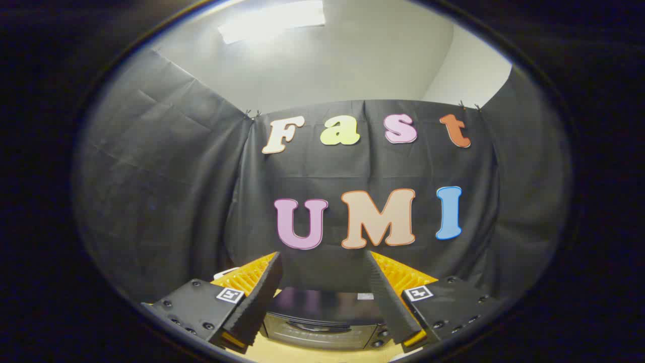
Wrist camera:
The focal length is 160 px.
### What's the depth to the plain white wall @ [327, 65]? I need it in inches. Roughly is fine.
The camera is 55 in from the plain white wall @ [327, 65].

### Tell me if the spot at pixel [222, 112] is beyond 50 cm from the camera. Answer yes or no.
Yes.

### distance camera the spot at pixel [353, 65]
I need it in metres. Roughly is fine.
It's about 1.39 m away.

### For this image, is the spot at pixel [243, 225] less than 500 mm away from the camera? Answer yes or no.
No.

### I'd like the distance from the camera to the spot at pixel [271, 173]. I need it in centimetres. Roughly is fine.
The camera is 91 cm from the spot at pixel [271, 173].

